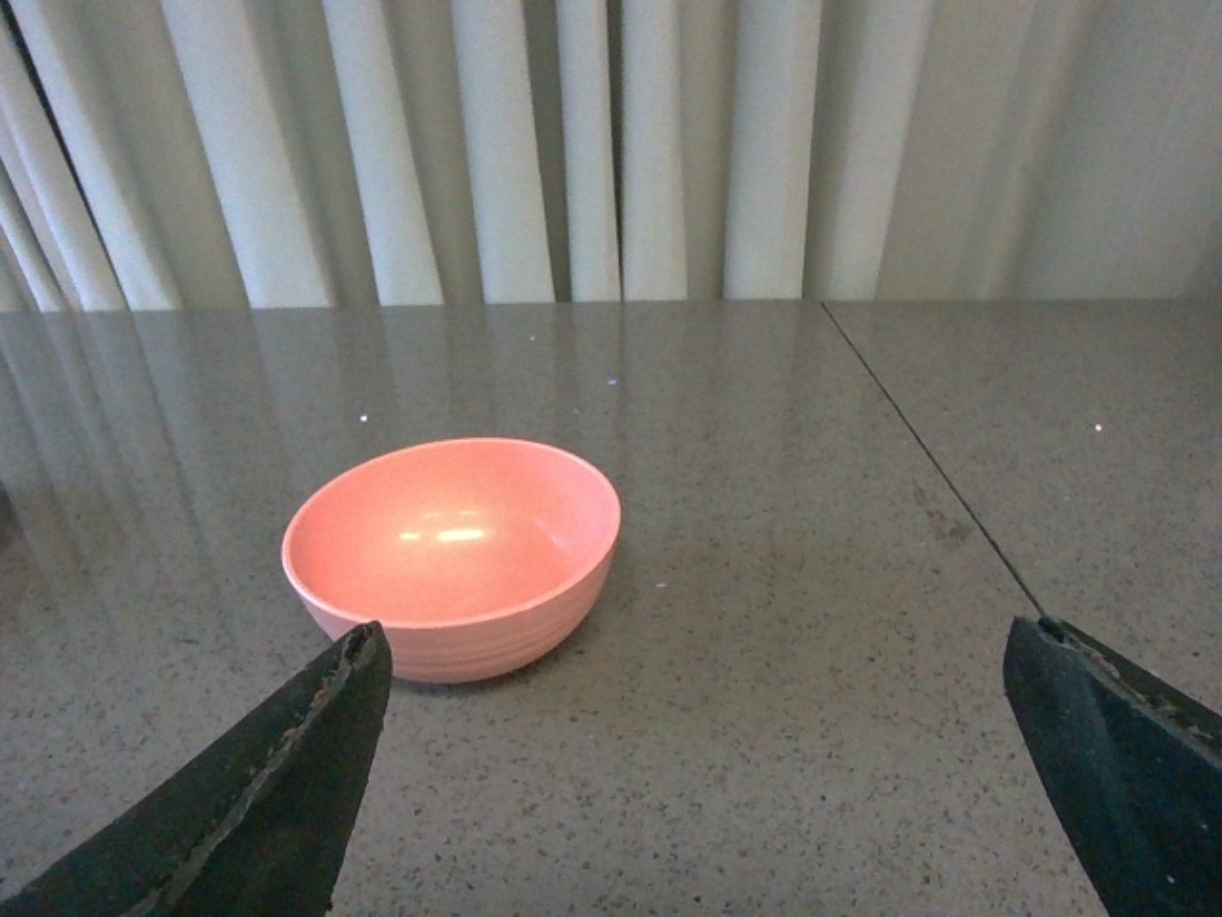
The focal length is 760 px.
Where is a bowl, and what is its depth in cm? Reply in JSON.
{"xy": [472, 545], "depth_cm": 37.7}
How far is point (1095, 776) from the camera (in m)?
0.084
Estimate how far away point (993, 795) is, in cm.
25.3
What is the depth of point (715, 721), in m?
0.283
